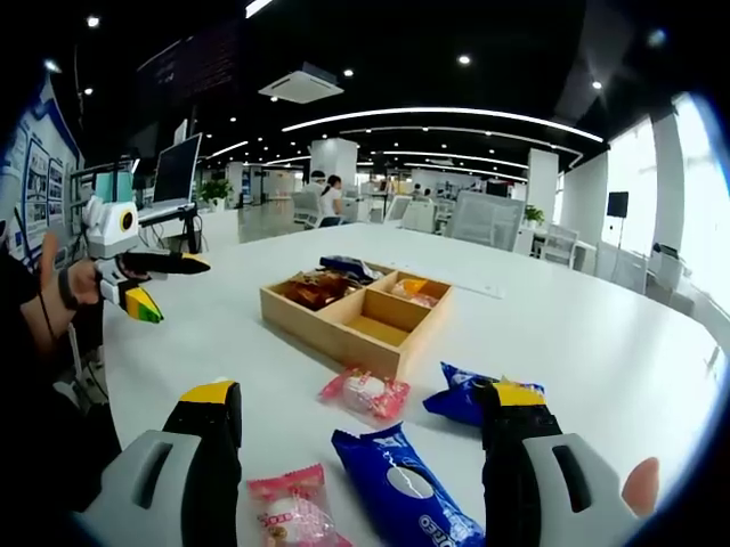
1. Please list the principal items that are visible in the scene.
Wooden box, wrapped snacks, table, grippers, chairs, monitor, plants
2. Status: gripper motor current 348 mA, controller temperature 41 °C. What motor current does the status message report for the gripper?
The reported gripper motor current is 348 mA.
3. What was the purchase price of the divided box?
The photo cannot show its price.
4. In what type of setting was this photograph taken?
An open-plan office
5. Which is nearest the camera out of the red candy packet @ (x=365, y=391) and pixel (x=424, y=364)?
The red candy packet @ (x=365, y=391).
